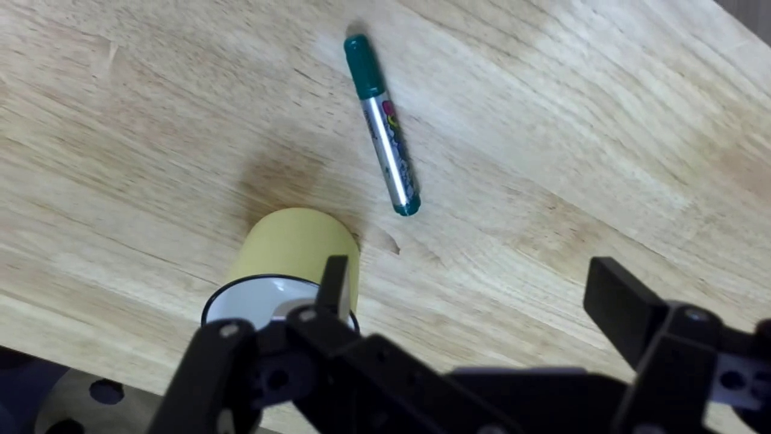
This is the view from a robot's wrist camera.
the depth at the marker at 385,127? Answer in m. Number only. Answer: 0.269
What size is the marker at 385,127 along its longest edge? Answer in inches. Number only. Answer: 4.7
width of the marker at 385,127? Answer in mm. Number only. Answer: 19
